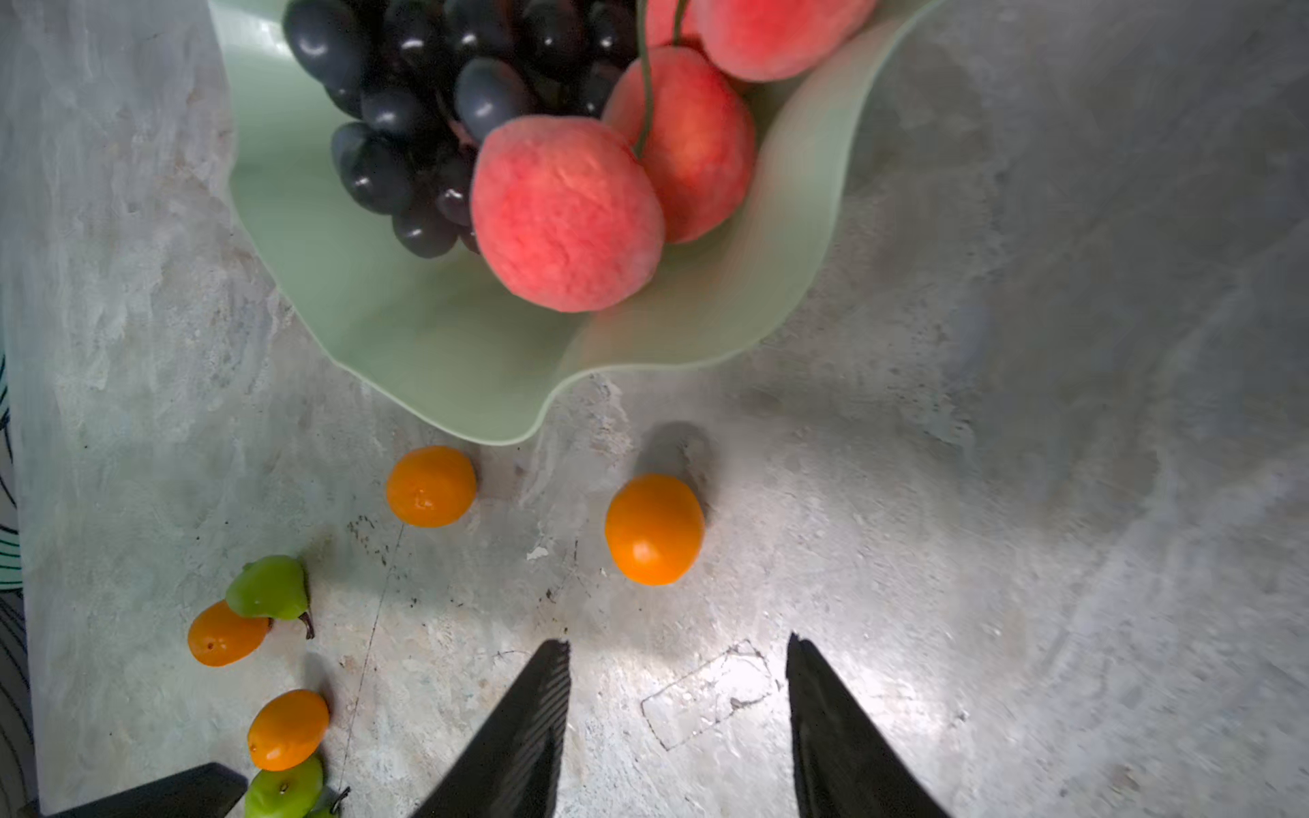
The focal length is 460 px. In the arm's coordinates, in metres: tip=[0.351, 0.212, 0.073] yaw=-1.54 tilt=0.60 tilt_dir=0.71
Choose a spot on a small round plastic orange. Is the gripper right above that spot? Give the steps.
Small round plastic orange: pixel (288, 728)
Going straight down, the gripper lands at: (746, 558)
Offset right in the image ≈ -0.225 m
Offset up in the image ≈ -0.100 m
Image right, in the arm's axes = (cos(yaw), sin(yaw)) = (cos(-1.54), sin(-1.54)) = (0.031, -1.000)
Image up, in the arm's axes = (-sin(yaw), cos(yaw)) = (1.000, 0.031)
Move = offset right * image right + offset up * image up = -0.225 * (0.031, -1.000) + (-0.100) * (1.000, 0.031) = (-0.107, 0.222) m
Target = tip + move = (0.351, 0.212) + (-0.107, 0.222) = (0.244, 0.434) m
Length of the move = sqrt((-0.107)^2 + 0.222^2) = 0.246 m
Lined up (within 0.02 m)? 0.246 >= 0.02, so no
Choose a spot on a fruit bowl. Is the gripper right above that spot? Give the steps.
Fruit bowl: pixel (470, 356)
Going straight down, the gripper lands at: (746, 558)
Offset right in the image ≈ -0.070 m
Offset up in the image ≈ 0.063 m
Image right, in the arm's axes = (cos(yaw), sin(yaw)) = (cos(-1.54), sin(-1.54)) = (0.031, -1.000)
Image up, in the arm's axes = (-sin(yaw), cos(yaw)) = (1.000, 0.031)
Move = offset right * image right + offset up * image up = -0.070 * (0.031, -1.000) + 0.063 * (1.000, 0.031) = (0.061, 0.072) m
Target = tip + move = (0.351, 0.212) + (0.061, 0.072) = (0.412, 0.284) m
Length of the move = sqrt(0.061^2 + 0.072^2) = 0.094 m
Lined up (within 0.02 m)? 0.094 >= 0.02, so no
